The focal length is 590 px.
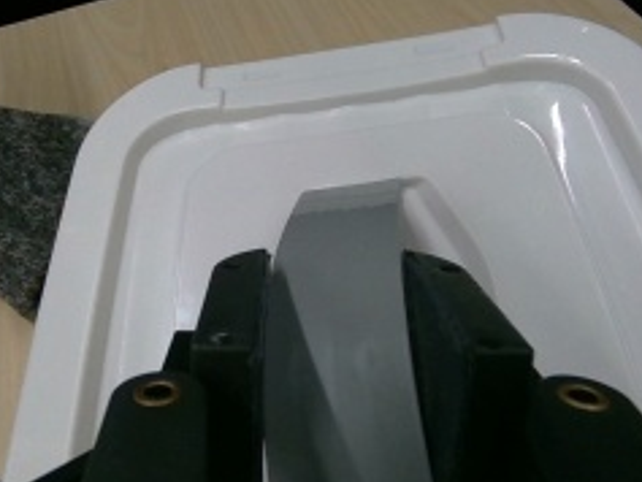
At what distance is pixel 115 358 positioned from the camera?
14.0cm

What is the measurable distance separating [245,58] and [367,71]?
275 mm

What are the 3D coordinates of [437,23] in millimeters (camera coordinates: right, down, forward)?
(87, -164, 455)

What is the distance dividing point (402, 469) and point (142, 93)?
14.9cm

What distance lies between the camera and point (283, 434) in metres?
0.08

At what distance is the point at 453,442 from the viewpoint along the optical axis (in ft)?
0.25

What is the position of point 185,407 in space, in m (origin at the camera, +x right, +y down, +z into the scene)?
(-0.015, 0.019, 0.065)

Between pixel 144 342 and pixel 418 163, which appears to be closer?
pixel 144 342

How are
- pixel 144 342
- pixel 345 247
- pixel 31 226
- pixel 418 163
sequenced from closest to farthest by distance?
pixel 345 247, pixel 144 342, pixel 418 163, pixel 31 226

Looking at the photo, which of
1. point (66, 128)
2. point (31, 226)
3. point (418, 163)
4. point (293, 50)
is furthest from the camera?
point (293, 50)

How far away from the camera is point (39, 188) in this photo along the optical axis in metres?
0.33

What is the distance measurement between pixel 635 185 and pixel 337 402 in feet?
0.38

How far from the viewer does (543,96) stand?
185 millimetres

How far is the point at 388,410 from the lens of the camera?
0.08 metres

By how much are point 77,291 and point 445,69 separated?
12.5 cm

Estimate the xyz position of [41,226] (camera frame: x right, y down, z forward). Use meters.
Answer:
(-0.158, -0.009, 0.323)

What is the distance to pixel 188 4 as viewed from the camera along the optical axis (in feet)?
1.57

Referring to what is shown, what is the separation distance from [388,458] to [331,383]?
1.3 cm

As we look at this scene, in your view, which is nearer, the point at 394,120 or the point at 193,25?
the point at 394,120

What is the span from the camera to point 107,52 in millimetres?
446

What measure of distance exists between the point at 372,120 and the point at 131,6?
38.1cm

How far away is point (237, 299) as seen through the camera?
0.281 feet

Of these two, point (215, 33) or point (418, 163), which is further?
point (215, 33)
